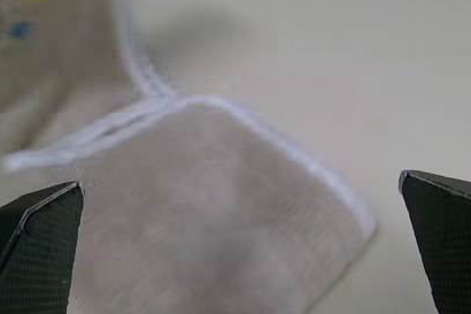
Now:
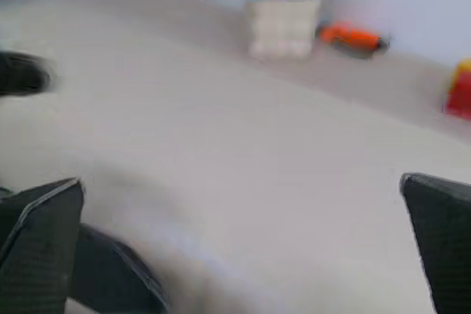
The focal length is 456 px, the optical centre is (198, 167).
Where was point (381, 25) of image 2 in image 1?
out of view
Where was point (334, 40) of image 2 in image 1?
out of view
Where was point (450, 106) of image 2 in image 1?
out of view
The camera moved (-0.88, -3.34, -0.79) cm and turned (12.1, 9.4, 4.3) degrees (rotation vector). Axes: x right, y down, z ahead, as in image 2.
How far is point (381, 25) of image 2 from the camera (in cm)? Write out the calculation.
In image 1: out of view, so can't triangulate
Estimated depth: about 63.2 cm
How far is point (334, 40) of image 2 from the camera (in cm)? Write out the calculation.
In image 1: out of view, so can't triangulate
Estimated depth: about 64.6 cm
